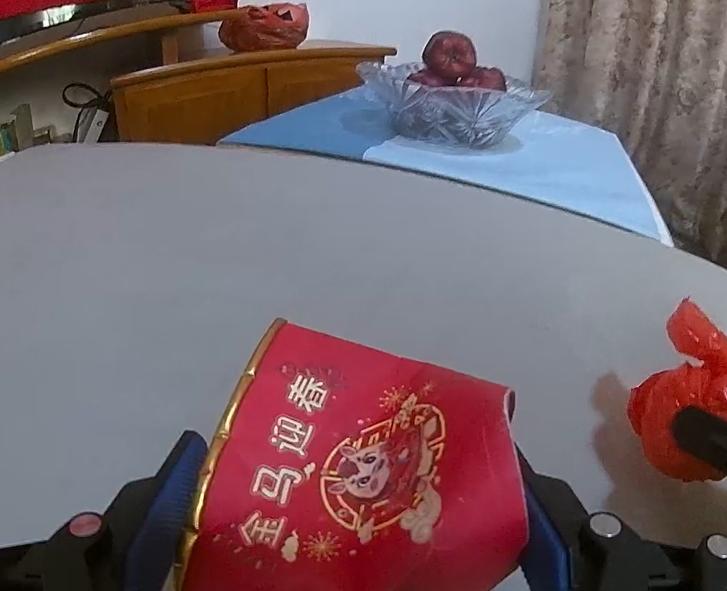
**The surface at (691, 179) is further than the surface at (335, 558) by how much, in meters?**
1.456m

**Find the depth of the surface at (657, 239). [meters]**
0.384m

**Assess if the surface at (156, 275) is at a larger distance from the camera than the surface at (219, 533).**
yes

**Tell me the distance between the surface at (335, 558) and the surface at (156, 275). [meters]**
0.255m

